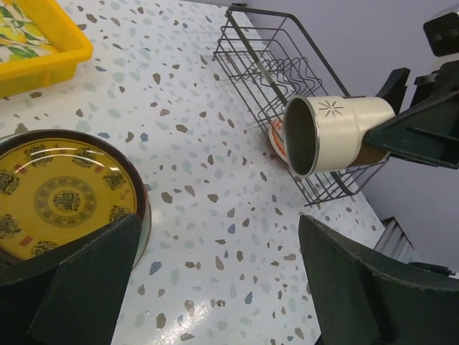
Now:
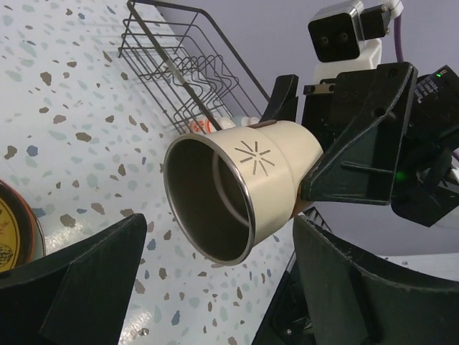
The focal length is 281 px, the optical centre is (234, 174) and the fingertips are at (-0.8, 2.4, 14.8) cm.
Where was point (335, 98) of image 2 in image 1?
[435, 85]
